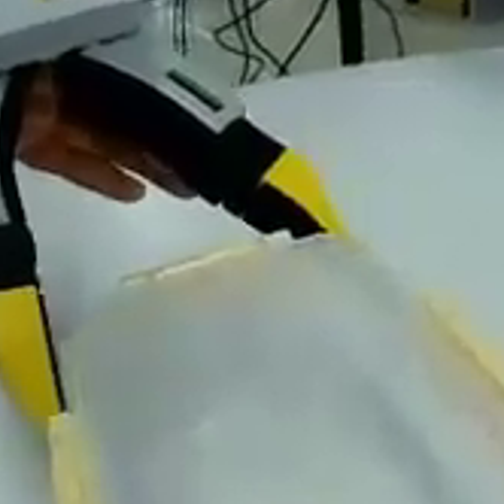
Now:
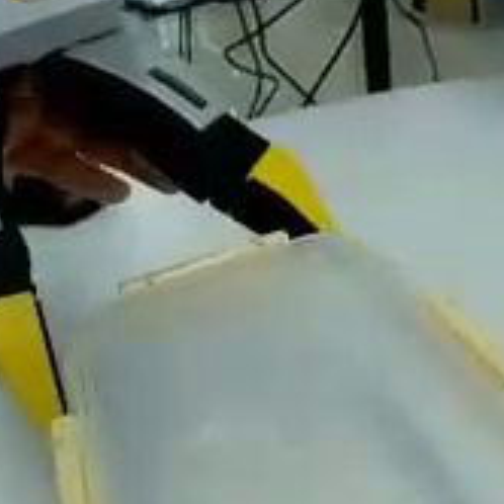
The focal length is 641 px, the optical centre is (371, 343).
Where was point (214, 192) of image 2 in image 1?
moved
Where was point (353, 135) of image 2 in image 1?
[319, 96]
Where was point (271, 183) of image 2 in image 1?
moved
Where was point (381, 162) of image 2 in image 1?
[338, 116]
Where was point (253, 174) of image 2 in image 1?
moved
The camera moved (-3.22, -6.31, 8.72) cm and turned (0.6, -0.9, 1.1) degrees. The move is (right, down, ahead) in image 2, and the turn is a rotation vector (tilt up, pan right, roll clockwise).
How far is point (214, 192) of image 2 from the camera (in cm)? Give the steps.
Match in image 1: it moved, so can't triangulate
Depth by eye ≈ 23.2 cm
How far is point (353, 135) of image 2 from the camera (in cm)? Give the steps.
Match in image 1: (319, 96)
Lens distortion: too large to triangulate
Depth by eye ≈ 51.7 cm
